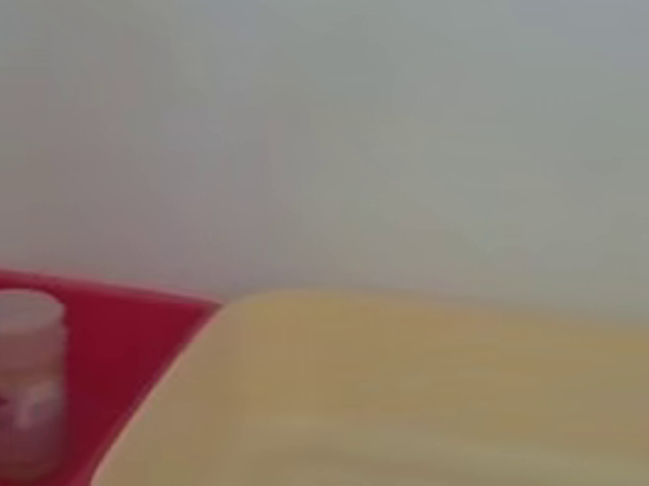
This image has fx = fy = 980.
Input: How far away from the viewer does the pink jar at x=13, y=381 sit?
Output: 0.417 meters or so.
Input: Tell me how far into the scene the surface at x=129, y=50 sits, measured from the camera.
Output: 0.516 meters or so.
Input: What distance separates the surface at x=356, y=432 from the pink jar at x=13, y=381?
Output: Roughly 0.182 meters in a straight line.
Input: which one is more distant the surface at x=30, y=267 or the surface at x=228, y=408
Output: The farther one is the surface at x=30, y=267.
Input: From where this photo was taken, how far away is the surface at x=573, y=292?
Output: Roughly 0.516 meters from the viewpoint.
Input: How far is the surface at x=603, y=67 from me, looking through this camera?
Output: Approximately 0.487 meters.
